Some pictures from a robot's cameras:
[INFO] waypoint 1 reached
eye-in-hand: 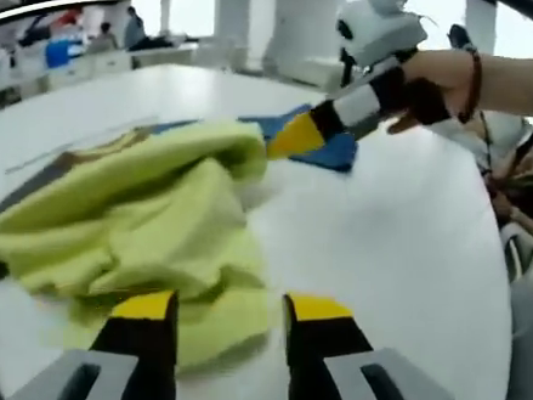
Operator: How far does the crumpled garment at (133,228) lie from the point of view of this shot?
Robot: I'd say 151 mm.
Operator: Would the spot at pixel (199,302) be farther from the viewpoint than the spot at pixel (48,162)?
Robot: nope
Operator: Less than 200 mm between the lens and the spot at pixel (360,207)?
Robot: nope
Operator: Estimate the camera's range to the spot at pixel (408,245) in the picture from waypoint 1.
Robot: The depth is 204 mm.
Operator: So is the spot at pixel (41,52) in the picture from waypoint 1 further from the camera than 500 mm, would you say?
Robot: yep
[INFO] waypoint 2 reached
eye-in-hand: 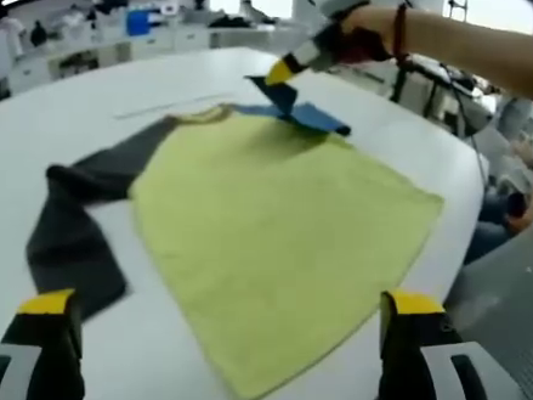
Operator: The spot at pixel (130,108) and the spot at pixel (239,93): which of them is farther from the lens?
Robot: The spot at pixel (239,93) lies farther out.
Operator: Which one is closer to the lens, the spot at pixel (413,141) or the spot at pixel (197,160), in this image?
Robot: Going with the spot at pixel (197,160).
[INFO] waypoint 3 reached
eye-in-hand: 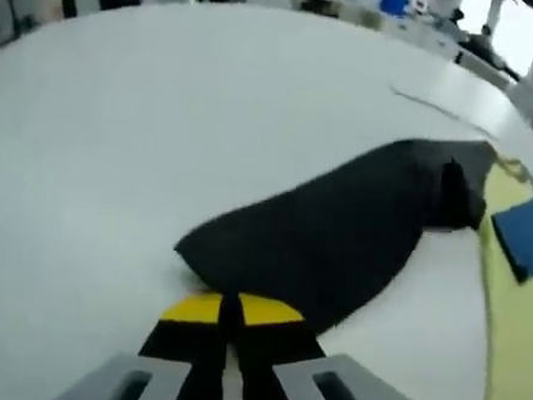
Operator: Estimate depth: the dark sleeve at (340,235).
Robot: Depth: 155 mm.
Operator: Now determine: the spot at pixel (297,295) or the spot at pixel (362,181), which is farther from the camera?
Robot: The spot at pixel (362,181) is the farther one.
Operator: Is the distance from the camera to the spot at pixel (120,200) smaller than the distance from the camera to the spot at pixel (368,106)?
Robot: yep
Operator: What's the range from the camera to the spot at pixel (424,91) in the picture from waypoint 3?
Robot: Roughly 427 mm.
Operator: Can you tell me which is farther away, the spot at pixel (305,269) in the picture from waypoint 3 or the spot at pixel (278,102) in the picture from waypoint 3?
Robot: The spot at pixel (278,102) in the picture from waypoint 3 is the more distant one.
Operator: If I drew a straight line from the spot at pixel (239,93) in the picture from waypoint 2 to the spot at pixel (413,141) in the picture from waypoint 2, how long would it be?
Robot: They're about 420 mm apart.
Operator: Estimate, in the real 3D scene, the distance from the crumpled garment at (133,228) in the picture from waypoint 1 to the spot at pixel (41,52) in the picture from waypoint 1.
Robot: About 2335 mm apart.
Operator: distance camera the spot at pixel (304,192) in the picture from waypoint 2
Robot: Roughly 311 mm.
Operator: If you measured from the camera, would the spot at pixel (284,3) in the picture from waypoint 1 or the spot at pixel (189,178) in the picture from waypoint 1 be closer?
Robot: Going with the spot at pixel (189,178) in the picture from waypoint 1.
